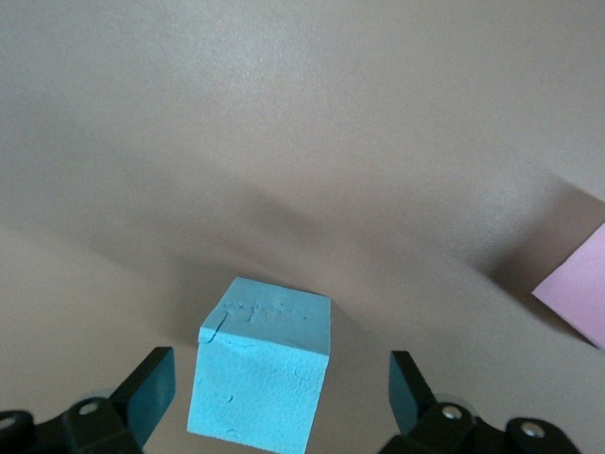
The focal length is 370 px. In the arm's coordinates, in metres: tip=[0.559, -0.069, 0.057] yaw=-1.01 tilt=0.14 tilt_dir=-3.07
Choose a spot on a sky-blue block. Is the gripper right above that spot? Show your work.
Sky-blue block: at (264, 380)
Where the gripper would land: (282, 368)
Offset right in the image ≈ -0.008 m
Offset up in the image ≈ -0.007 m
Image right, in the arm's axes = (cos(yaw), sin(yaw)) = (cos(-1.01), sin(-1.01)) = (0.532, -0.847)
Image up, in the arm's axes = (-sin(yaw), cos(yaw)) = (0.847, 0.532)
Move = offset right * image right + offset up * image up = -0.008 * (0.532, -0.847) + (-0.007) * (0.847, 0.532) = (-0.010, 0.003) m
Goal = tip + move = (0.559, -0.069) + (-0.010, 0.003) = (0.549, -0.066) m
Length of the move = sqrt((-0.010)^2 + 0.003^2) = 0.010 m
Lined up (within 0.02 m)? 0.010 < 0.02, so yes
